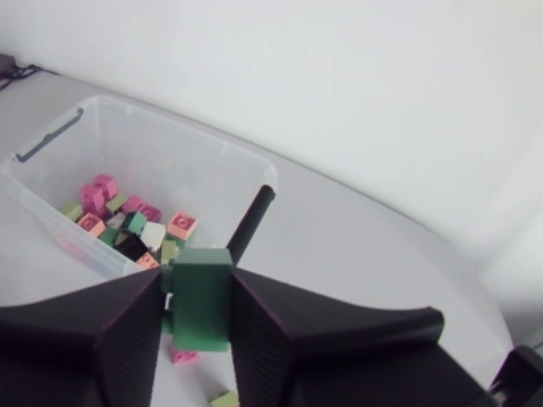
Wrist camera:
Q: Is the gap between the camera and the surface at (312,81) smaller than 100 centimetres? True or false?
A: true
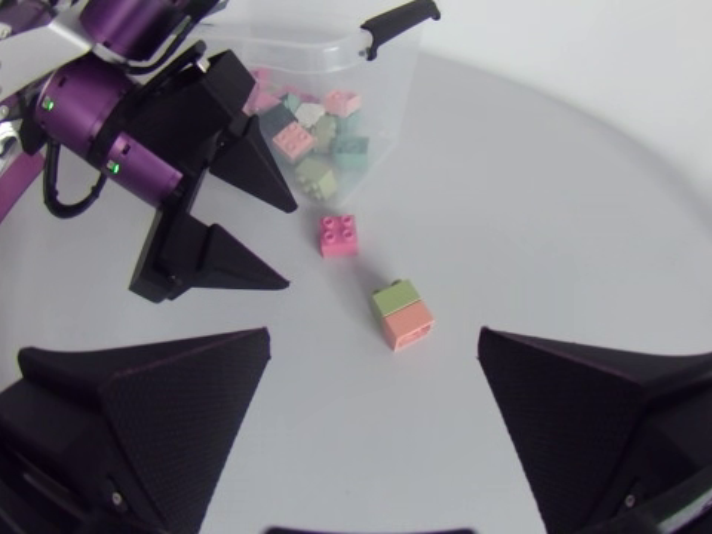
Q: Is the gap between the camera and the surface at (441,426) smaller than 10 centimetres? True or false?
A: false
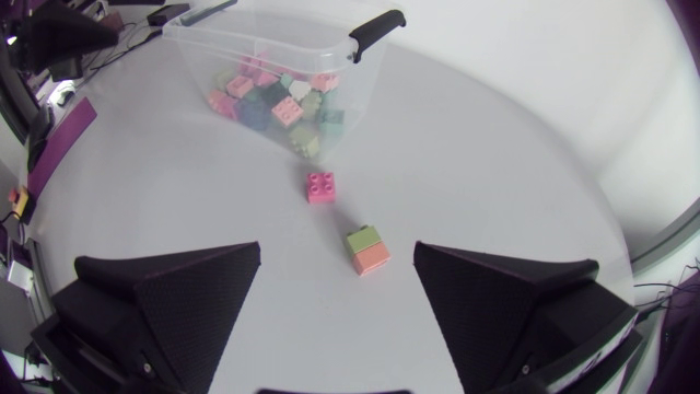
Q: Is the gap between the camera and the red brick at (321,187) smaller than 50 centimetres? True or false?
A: true
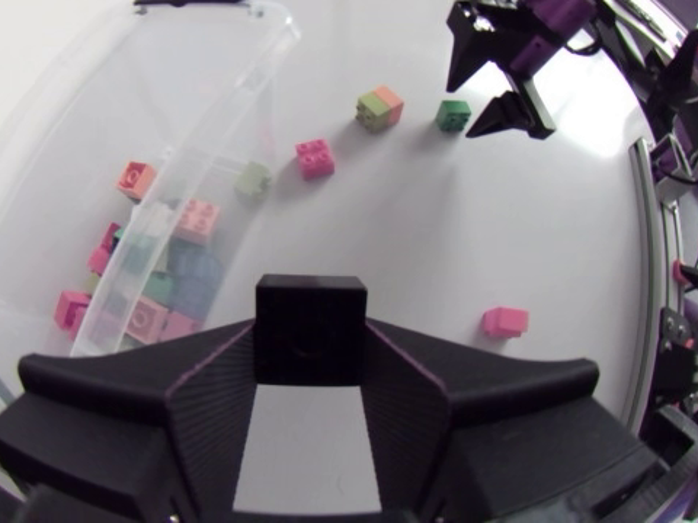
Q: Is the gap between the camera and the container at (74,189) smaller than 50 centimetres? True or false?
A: true
